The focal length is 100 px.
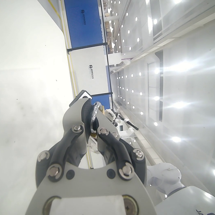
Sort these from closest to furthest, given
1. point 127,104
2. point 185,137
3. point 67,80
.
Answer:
point 67,80
point 185,137
point 127,104

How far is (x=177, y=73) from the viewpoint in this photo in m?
3.829

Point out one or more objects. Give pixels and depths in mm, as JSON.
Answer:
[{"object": "ceiling", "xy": [181, 60], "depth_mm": 3544}]

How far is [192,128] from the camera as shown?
350.0 cm

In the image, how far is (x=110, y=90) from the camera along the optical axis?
316.6 cm

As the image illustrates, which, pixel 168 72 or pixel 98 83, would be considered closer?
pixel 98 83

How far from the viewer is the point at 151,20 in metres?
4.323

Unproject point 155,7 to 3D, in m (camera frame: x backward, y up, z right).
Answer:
(-3.828, 4.072, 1.997)

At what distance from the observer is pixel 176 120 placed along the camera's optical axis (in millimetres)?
4136

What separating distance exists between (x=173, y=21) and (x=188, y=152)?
14.927 ft

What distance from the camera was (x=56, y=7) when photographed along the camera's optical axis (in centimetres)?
215.1

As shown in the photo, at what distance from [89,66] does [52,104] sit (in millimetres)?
2834

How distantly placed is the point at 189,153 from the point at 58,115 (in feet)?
15.696

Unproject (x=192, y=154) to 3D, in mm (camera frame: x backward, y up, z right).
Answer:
(-3499, -1606, 2938)

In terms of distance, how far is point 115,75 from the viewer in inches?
302.22

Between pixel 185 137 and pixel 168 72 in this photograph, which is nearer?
pixel 185 137

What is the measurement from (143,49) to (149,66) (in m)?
0.897

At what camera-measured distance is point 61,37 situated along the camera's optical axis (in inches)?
20.15
